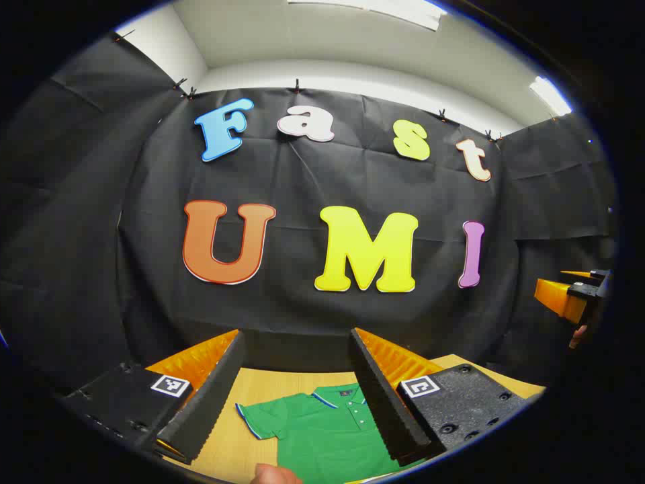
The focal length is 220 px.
Give me the depth of pixel x=357, y=159.
Roughly 74.8 centimetres.
Let me know the depth of pixel x=333, y=343.
Roughly 59.2 centimetres.
Tell me how far into the scene pixel x=200, y=160 sits, measured from the camera.
Roughly 67.9 centimetres.
What's the camera's distance to pixel x=341, y=233?
Roughly 64.9 centimetres.
closer one? pixel x=189, y=263 / pixel x=372, y=392
Pixel x=372, y=392.
I want to know how far pixel x=247, y=400 is from the camera.
Roughly 37.2 centimetres.
What's the spatial distance between pixel x=189, y=263 and pixel x=247, y=400?
Roughly 48.9 centimetres.
